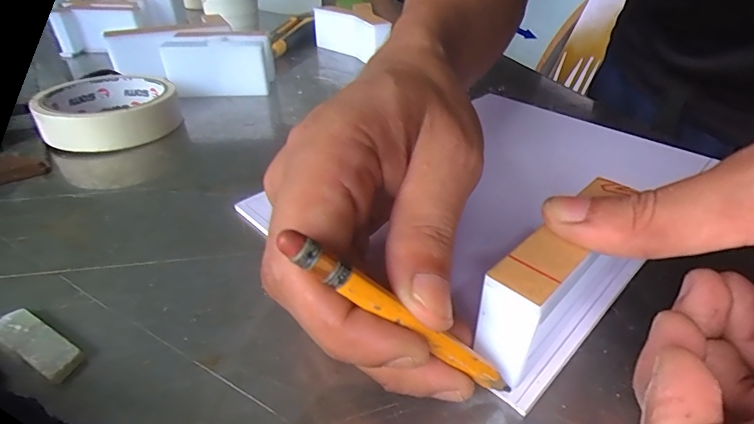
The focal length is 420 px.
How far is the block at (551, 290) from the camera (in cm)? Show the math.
Edges: (622, 184), (480, 355)
True size ≈ 7.9 cm
Size in pixels = sqrt((622 - 480)^2 + (355 - 184)^2) = 222 px
Depth = focal length * true size / size in pixels = 420 * 7.9 / 222 = 14.9 cm
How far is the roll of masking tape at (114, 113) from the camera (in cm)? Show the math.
Edges: (34, 123), (177, 102)
True size ≈ 10.4 cm
Size in pixels = sqrt((177 - 34)^2 + (123 - 102)^2) = 145 px
Depth = focal length * true size / size in pixels = 420 * 10.4 / 145 = 30.1 cm
